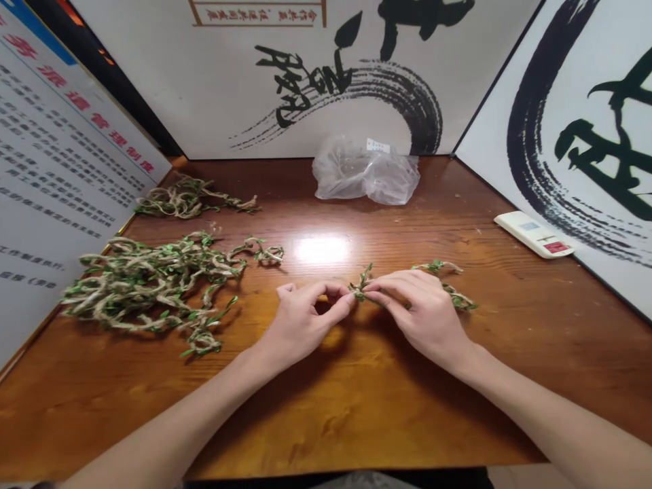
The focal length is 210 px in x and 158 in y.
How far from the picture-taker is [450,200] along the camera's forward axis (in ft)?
1.418

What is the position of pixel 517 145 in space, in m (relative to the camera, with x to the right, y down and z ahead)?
(0.363, -0.251, 0.385)

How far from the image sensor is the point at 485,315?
272mm

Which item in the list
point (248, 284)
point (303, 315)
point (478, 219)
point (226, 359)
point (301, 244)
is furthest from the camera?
point (478, 219)

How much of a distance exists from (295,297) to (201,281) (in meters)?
0.184

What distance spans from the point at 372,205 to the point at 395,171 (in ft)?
0.301

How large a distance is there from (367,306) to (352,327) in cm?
4.0

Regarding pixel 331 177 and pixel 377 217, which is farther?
pixel 331 177

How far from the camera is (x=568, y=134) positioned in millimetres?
302

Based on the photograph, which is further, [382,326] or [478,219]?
[478,219]

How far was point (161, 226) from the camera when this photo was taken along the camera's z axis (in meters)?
0.411

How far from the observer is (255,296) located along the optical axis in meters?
0.302

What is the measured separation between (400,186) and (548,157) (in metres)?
0.241

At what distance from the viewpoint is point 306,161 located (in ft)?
1.772

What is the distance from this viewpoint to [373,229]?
0.377 m

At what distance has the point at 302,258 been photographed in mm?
339

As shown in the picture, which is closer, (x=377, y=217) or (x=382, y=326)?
(x=382, y=326)

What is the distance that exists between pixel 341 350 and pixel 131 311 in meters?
0.281

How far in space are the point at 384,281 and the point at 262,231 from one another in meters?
0.249

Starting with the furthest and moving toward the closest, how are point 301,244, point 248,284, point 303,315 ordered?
1. point 301,244
2. point 248,284
3. point 303,315

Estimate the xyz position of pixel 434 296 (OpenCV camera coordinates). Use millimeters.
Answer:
(103, 65, 198)

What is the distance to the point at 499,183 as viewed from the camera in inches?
17.31

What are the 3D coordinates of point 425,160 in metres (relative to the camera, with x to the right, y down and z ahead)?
(0.273, -0.305, 0.565)
